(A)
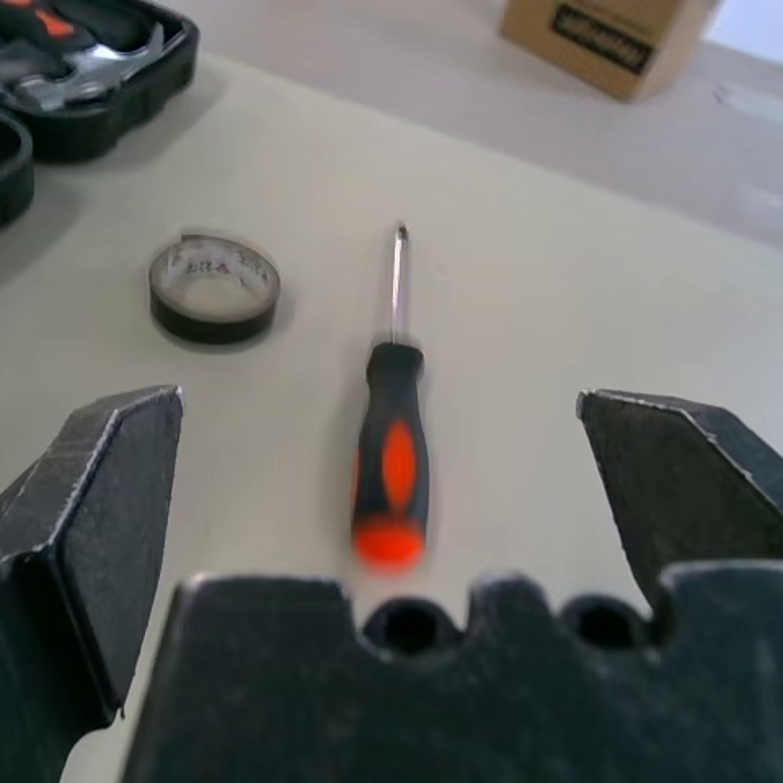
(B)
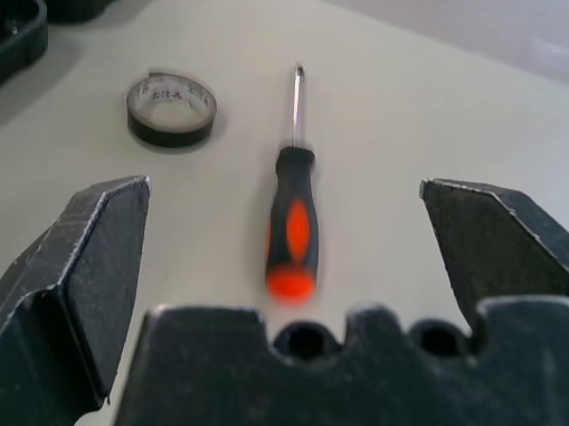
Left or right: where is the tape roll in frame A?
left
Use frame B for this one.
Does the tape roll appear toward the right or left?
left
